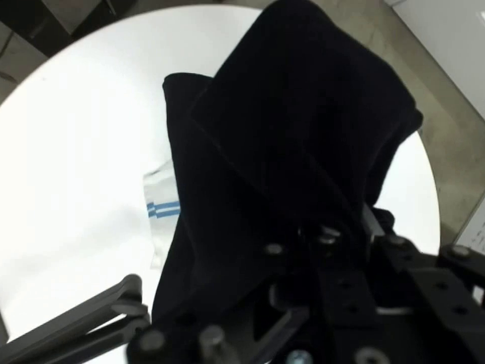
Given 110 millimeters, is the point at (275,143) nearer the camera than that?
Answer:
no
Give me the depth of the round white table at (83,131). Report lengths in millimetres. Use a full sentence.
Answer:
The distance between the lens and the round white table at (83,131) is 590 millimeters.
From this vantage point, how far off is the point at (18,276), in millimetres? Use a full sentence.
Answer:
In this image, the depth of the point at (18,276) is roughly 599 millimeters.
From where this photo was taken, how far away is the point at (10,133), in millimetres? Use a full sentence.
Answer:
The camera is separated from the point at (10,133) by 570 millimeters.
